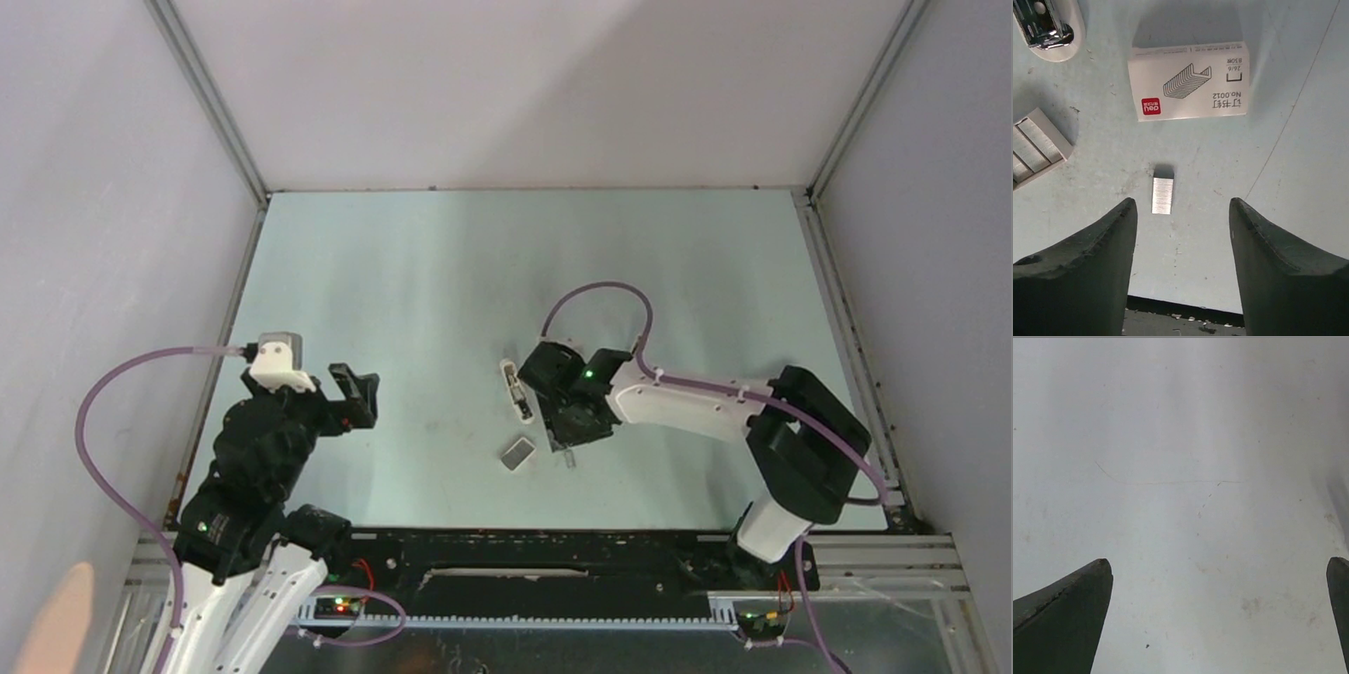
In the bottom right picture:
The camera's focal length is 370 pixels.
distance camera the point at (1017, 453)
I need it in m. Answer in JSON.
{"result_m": 0.410}
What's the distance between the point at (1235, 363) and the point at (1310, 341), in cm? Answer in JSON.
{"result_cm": 14.4}
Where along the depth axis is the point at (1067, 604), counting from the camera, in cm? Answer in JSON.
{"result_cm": 10.9}
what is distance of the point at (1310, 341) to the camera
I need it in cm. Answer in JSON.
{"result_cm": 55.4}
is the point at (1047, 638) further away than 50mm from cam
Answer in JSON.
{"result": true}
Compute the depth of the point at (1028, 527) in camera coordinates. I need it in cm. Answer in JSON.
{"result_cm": 37.5}
